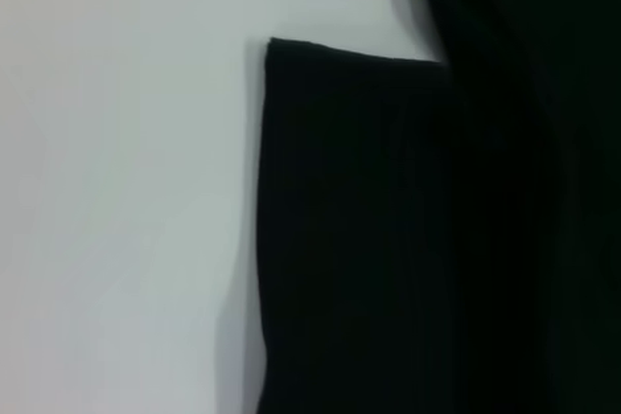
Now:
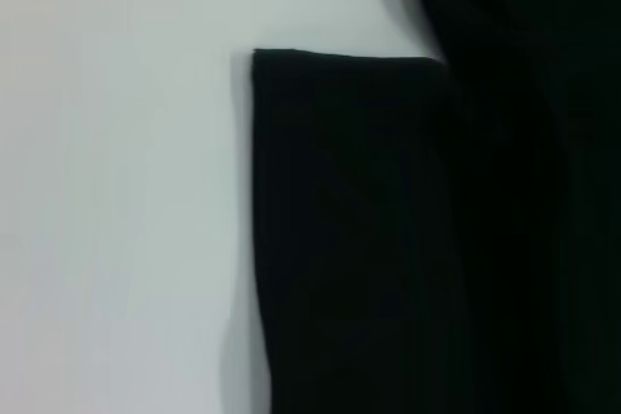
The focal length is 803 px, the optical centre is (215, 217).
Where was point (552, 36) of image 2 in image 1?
[553, 56]
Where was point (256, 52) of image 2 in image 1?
[272, 41]
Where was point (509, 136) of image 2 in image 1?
[507, 146]
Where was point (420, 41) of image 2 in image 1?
[427, 47]
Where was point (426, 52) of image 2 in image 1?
[431, 56]
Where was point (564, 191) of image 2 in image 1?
[558, 201]
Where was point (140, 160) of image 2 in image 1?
[152, 133]
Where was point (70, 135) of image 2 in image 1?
[85, 102]
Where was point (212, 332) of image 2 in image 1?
[210, 306]
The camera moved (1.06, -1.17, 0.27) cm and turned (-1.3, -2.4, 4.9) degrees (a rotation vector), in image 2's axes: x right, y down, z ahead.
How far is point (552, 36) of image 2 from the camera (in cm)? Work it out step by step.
In image 1: (553, 56)
Lens distortion: small
With the camera's turn undone = (553, 56) rotated by (1.3, 2.4, -4.9) degrees = (579, 3)
Disparity in y = 3 − 36 = -33 px
Pixels from centre = 3 − 217 = -214 px
Depth = (focal length × move down − pixels from centre × move ahead) ÷ disparity = (803 × (-1.17) − (-214) × 0.27) ÷ (-33) = (-939.51 − (-57.78)) ÷ (-33) = -881.73 ÷ (-33) = 26.7 cm
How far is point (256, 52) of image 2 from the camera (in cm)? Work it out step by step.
In image 1: (272, 41)
Lens distortion: small
With the camera's turn undone = (272, 41) rotated by (1.3, 2.4, -4.9) degrees = (290, 15)
Disparity in y = 15 − 52 = -37 px
Pixels from centre = 15 − 217 = -202 px
Depth = (focal length × move down − pixels from centre × move ahead) ÷ disparity = (803 × (-1.17) − (-202) × 0.27) ÷ (-37) = (-939.51 − (-54.54)) ÷ (-37) = -884.97 ÷ (-37) = 23.9 cm
